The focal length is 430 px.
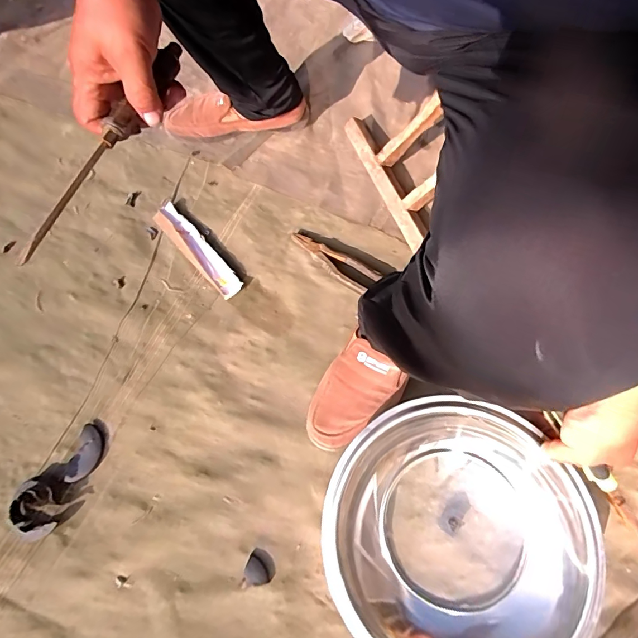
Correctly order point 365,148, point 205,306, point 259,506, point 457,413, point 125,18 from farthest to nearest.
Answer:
point 365,148 > point 205,306 > point 259,506 > point 457,413 > point 125,18

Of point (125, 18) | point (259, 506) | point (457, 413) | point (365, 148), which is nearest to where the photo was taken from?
point (125, 18)

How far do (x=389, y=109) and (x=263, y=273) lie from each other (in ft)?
1.386

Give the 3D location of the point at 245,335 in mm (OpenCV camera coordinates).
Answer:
(-104, 16, 632)

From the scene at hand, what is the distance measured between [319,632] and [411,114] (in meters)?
0.803

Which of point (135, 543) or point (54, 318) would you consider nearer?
point (135, 543)

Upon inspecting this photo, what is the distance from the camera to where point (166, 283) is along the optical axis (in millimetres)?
661

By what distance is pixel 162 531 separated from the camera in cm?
54.8

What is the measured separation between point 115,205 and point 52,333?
223mm

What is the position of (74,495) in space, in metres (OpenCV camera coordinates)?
(-0.293, 0.205, 0.568)

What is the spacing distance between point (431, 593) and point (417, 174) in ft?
1.975

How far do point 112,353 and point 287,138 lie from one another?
1.510ft

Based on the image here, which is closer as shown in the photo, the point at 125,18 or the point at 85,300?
the point at 125,18

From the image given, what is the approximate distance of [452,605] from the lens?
0.522m

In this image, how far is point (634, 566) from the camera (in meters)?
0.527

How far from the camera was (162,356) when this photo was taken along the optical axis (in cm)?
61.1

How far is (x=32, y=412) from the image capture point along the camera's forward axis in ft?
1.938

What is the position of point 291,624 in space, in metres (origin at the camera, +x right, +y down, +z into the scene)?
(-0.028, 0.324, 0.522)

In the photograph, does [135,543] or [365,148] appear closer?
[135,543]

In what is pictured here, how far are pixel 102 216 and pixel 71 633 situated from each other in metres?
0.534

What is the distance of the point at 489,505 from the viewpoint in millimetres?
541

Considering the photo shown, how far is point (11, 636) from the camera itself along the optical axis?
1.682 ft

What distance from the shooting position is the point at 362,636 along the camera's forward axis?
0.499 meters
